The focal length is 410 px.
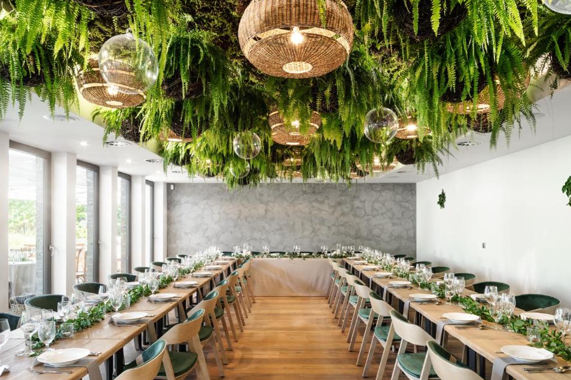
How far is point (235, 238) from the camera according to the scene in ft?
40.9

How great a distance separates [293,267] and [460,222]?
380 centimetres

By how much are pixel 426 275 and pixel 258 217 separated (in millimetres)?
7501

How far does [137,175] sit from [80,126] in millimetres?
5507

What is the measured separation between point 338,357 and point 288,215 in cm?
742

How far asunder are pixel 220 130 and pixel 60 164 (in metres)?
4.04

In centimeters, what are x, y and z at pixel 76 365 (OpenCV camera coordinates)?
(-122, 102, 241)

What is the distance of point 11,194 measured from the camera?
6.05m

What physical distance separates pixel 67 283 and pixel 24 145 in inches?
92.2

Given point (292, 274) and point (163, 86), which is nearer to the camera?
point (163, 86)

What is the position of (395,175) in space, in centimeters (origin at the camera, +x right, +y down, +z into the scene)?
(276, -37, 1026)

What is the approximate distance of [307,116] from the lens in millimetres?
3347

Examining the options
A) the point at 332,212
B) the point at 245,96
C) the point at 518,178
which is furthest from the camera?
the point at 332,212

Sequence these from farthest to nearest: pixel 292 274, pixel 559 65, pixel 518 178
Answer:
pixel 292 274 → pixel 518 178 → pixel 559 65

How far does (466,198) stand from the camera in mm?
8691

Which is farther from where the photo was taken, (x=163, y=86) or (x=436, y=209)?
(x=436, y=209)

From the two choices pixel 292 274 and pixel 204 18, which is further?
pixel 292 274

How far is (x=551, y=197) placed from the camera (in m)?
5.85

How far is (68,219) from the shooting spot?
6.96 metres

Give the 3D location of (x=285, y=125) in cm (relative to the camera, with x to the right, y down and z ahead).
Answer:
(0, -51, 324)

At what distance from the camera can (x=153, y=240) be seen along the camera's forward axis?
1206 centimetres

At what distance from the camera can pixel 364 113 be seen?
3273mm

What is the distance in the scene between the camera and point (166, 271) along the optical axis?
5922 millimetres
